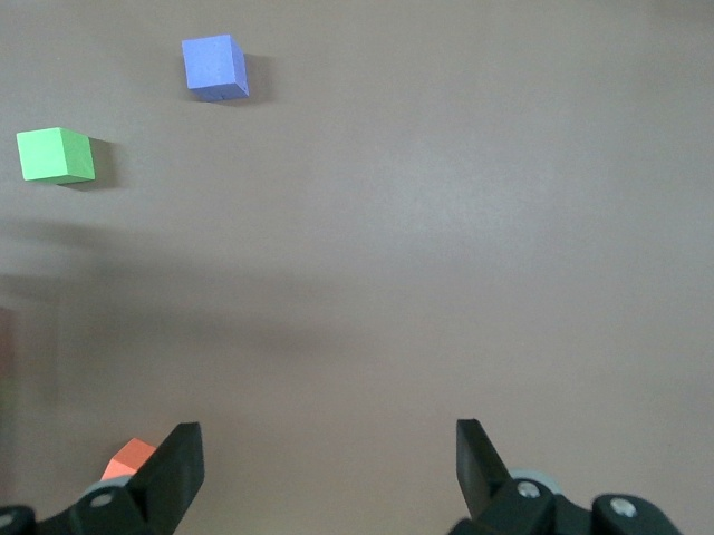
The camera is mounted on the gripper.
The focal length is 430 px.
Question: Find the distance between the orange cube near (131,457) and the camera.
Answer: 24.1 in

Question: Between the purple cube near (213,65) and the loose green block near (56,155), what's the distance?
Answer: 9.1 in

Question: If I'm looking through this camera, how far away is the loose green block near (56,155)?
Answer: 21.4 in

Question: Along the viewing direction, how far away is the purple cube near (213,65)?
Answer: 21.4 in

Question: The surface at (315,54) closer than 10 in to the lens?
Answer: no

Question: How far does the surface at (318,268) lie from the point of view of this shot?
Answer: 24.3 in

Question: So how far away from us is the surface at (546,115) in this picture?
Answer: 23.2 in

